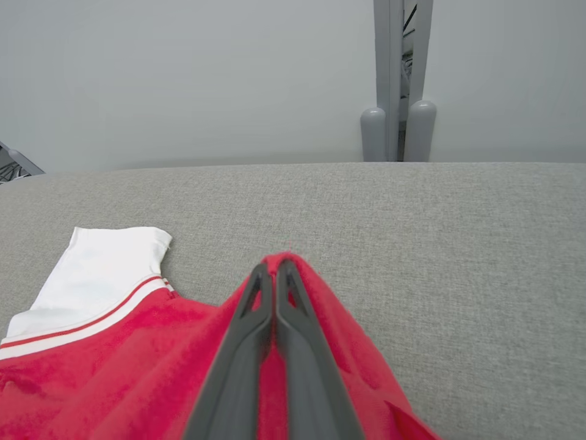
Which is more close to camera, the surface at <470, 411> or the red shirt @ <123, 367>? Answer: It looks like the surface at <470, 411> is nearer.
Between the surface at <295, 220> and the surface at <546, 316>, what's closest to the camera? Answer: That would be the surface at <546, 316>.
Tell me how far into the scene the surface at <463, 369> sits, measured from the camera. A rough figure will do. Answer: It's about 6 inches away.
how far between the red shirt @ <123, 367> and the surface at <213, 239>
A rough figure will do. Answer: Roughly 4 inches.
Which is farther from the spot the photo was taken from, the surface at <213, 239> or the surface at <311, 120>? Answer: Probably the surface at <311, 120>.
